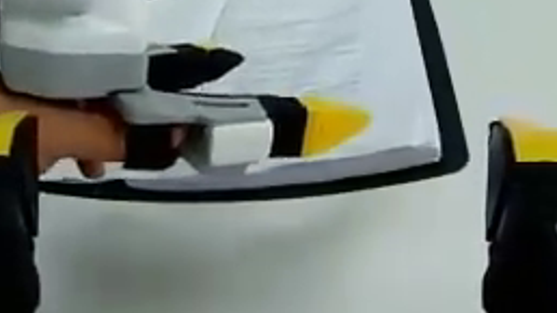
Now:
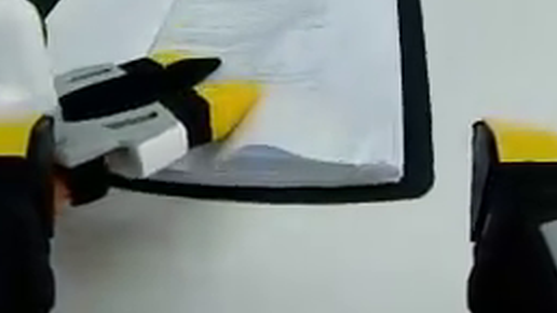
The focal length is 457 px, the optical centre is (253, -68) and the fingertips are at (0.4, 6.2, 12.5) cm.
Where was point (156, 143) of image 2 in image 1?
[236, 132]
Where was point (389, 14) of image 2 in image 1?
[410, 30]
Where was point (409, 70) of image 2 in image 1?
[432, 75]
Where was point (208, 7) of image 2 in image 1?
[243, 37]
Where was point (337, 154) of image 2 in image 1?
[379, 146]
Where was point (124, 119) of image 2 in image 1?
[206, 99]
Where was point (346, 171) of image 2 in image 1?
[388, 159]
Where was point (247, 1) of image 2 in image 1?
[280, 28]
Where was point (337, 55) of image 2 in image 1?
[370, 64]
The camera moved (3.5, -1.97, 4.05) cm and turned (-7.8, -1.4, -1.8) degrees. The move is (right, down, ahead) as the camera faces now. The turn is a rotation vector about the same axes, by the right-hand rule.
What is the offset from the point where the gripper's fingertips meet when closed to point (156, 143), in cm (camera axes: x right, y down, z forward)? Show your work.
Match in image 1: (236, 132)
Lens distortion: large, but it has little effect on this depth
With the camera's turn undone = (236, 132) rotated by (7.8, 1.4, 1.8) degrees = (243, 61)
Shift in x = 243 - 156 = 87 px
Pixels from centre = 243 - 253 = -10 px
Depth = (focal length · move right - pixels from centre · move ahead) / shift = (457 · 3.5 - (-10) · 4.05) / 87 = (1599.5 - (-40.5)) / 87 = 1640 / 87 = 18.9 cm
Right of the camera ≈ -4.4 cm
Down from the camera ≈ 9.6 cm
From the fingertips = (right, down, depth) - fingertips = (-4.4, 9.6, 18.9) - (0.4, 6.2, 12.5) = (-4.8, 3.4, 6.4) cm
Would closing now pinch that exact spot? no
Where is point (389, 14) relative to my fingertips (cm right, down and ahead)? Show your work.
Match in image 1: (410, 30)
Lens distortion: too large to triangulate
Depth by eye ≈ 28.6 cm
Right of the camera ≈ 8.9 cm
Down from the camera ≈ 5.3 cm
From the fingertips = (right, down, depth) - fingertips = (8.9, 5.3, 28.6) - (0.4, 6.2, 12.5) = (8.5, -0.9, 16.1) cm
Would closing now pinch that exact spot? no
